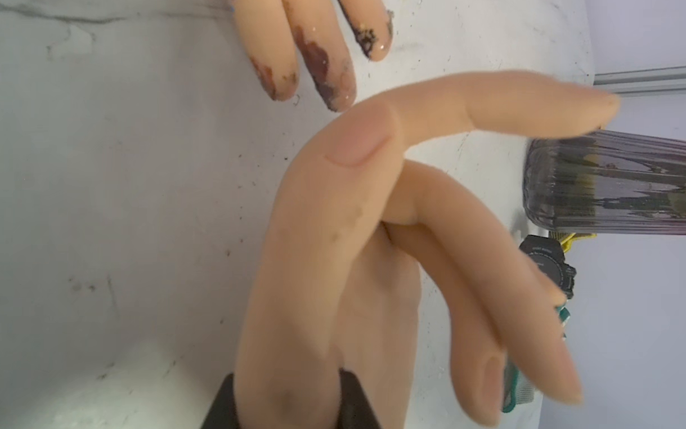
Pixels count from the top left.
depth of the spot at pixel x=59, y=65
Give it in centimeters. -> 7.8 centimetres.
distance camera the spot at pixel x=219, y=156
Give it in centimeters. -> 11.7 centimetres.
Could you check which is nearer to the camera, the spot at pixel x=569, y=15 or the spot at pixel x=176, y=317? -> The spot at pixel x=176, y=317.
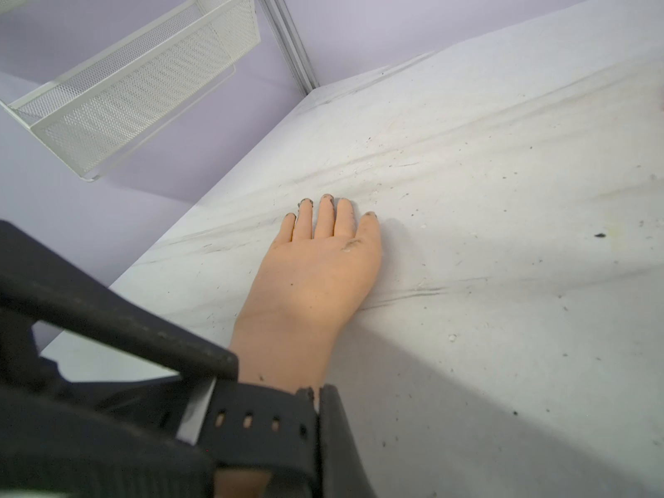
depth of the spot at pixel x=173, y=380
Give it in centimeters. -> 7.7 centimetres.
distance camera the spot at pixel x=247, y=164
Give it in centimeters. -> 50.5 centimetres.
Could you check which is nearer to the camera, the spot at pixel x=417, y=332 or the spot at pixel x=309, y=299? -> The spot at pixel x=309, y=299.
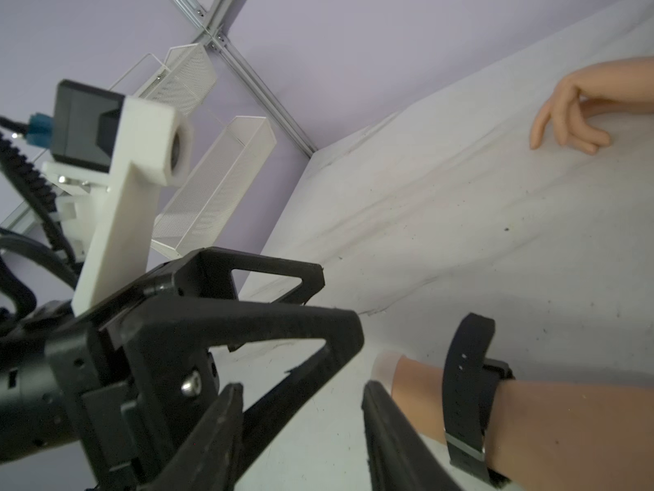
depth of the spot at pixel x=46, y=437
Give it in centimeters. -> 10.2 centimetres.
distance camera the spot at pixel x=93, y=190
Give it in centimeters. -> 11.1 centimetres.
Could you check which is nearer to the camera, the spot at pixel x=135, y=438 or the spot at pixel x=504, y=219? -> The spot at pixel x=135, y=438.
